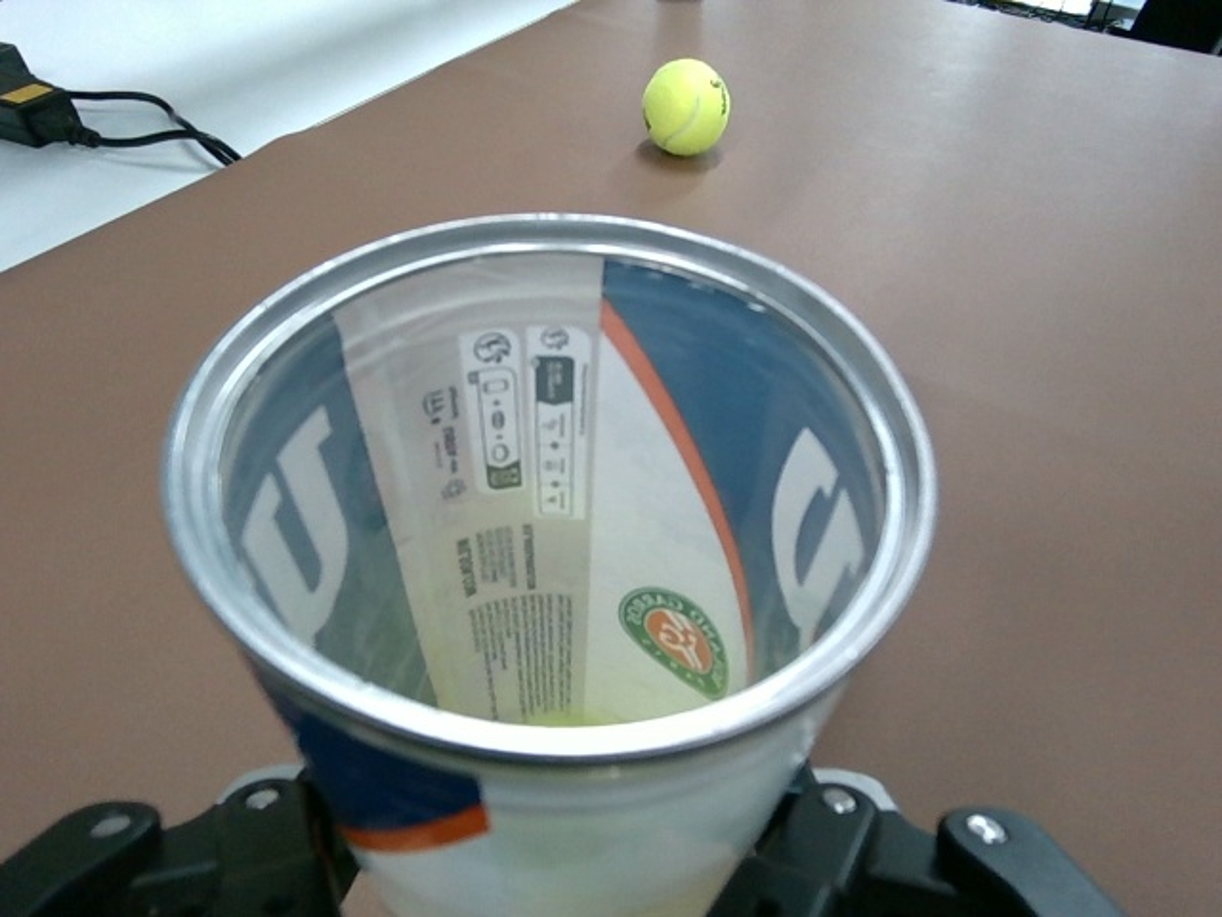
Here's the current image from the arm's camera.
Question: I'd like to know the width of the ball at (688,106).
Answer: 6.7 cm

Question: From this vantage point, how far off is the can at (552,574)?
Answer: 18.5 cm

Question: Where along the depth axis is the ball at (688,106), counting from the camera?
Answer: 54.6 cm

